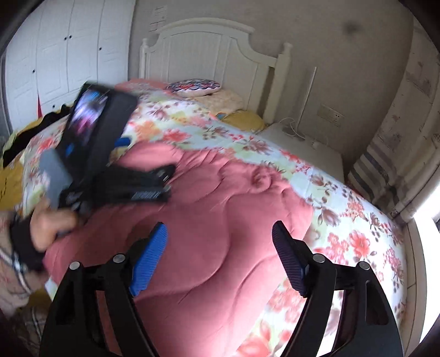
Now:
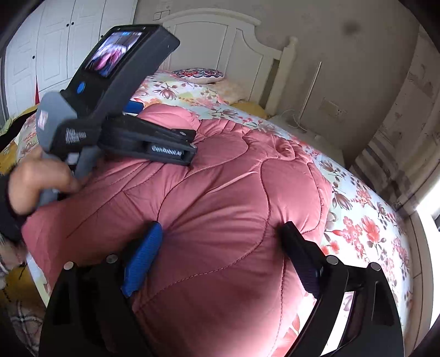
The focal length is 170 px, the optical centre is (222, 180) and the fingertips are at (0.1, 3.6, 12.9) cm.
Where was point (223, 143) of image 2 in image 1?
[197, 180]
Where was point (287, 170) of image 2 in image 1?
[253, 204]
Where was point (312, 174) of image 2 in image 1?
[284, 202]
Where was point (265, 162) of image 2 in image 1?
[231, 198]
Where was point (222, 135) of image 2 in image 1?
[199, 170]
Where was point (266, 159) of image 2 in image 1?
[234, 195]
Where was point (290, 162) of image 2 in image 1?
[259, 194]
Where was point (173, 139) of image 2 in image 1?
[150, 184]
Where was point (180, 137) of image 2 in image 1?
[157, 179]
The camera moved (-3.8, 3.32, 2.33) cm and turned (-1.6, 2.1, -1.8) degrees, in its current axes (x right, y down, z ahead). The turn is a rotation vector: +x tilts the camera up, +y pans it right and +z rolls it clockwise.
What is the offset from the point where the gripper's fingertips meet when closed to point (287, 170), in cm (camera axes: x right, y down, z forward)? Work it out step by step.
Same point in image 1: (253, 204)
Lens distortion: too large to triangulate
Estimated depth ≈ 15.1 cm
Right of the camera ≈ 6.2 cm
Down from the camera ≈ -1.0 cm
Offset = (right, down, depth) − fingertips = (6.2, -1.0, 15.1) − (0.1, 3.6, 12.9) = (6.1, -4.6, 2.2) cm
Between the fingers? no
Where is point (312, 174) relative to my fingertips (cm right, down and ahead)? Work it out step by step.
Same point in image 1: (284, 202)
Lens distortion: too large to triangulate
Estimated depth ≈ 16.8 cm
Right of the camera ≈ 9.9 cm
Down from the camera ≈ -0.7 cm
Offset = (right, down, depth) − fingertips = (9.9, -0.7, 16.8) − (0.1, 3.6, 12.9) = (9.8, -4.3, 3.9) cm
Between the fingers? no
